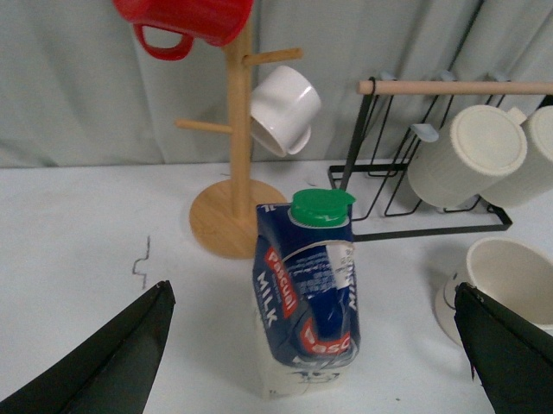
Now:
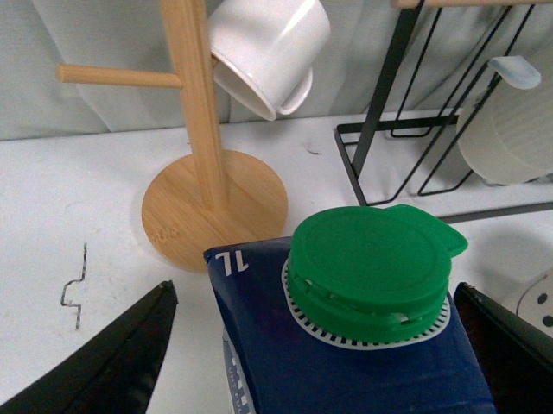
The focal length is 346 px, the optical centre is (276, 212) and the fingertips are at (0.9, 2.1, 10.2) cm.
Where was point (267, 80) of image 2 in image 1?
[282, 131]
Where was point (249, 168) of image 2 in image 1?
[265, 192]
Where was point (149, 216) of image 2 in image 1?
[194, 219]
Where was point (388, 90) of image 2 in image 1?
[359, 144]
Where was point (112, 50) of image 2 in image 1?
[183, 109]
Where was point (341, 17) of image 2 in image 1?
[330, 95]
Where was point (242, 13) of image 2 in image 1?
[269, 92]
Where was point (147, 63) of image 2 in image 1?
[204, 118]
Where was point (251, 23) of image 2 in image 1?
[274, 98]
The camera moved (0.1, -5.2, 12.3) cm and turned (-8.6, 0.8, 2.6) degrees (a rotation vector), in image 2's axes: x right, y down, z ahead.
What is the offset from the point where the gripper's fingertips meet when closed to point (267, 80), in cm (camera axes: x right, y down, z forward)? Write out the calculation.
Match in image 1: (282, 131)
Lens distortion: small
With the camera's turn undone = (282, 131) rotated by (8.6, -0.8, -2.6) degrees = (272, 74)
Parallax in y = 74 - 80 = -6 px, too small to triangulate
Depth ≈ 19.8 cm
Right of the camera = (x - centre x) * depth / focal length = (267 - 276) * 19.8 / 346 = -0.5 cm
Down from the camera = (y - centre y) * depth / focal length = (80 - 212) * 19.8 / 346 = -7.6 cm
Offset = (right, down, depth) - fingertips = (-0.5, -7.6, 19.8) - (0.9, 2.1, 10.2) = (-1.4, -9.7, 9.6) cm
Between the fingers? no
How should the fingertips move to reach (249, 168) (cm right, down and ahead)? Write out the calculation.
Match in image 1: (265, 192)
Lens distortion: small
With the camera's turn undone = (265, 192) rotated by (8.6, -0.8, -2.6) degrees = (258, 140)
Parallax in y = 140 - 168 = -28 px
Pixels from centre = 140 - 212 = -72 px
Depth = (focal length * move down - pixels from centre * move ahead) / parallax = (346 * (-5.2) - (-72) * 12.3) / (-28) = (-1799.2 - (-885.6)) / (-28) = -913.6 / (-28) = 32.6 cm
Right of the camera = (x - centre x) * depth / focal length = (249 - 276) * 32.6 / 346 = -2.5 cm
Down from the camera = (y - centre y) * depth / focal length = (168 - 212) * 32.6 / 346 = -4.1 cm
Offset = (right, down, depth) - fingertips = (-2.5, -4.1, 32.6) - (0.9, 2.1, 10.2) = (-3.4, -6.2, 22.4) cm
Between the fingers? no
